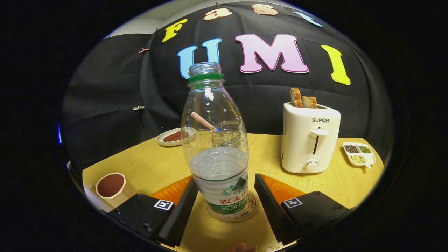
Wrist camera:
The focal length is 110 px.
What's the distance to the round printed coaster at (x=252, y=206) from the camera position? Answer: Roughly 140mm from the viewpoint.
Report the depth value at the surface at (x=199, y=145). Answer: Depth: 85mm.
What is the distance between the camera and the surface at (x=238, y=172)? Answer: The depth is 93mm.
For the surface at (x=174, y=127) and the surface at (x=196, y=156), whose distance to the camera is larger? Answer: The surface at (x=174, y=127), by depth.
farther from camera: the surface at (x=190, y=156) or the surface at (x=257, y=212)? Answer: The surface at (x=257, y=212) sits farther back.
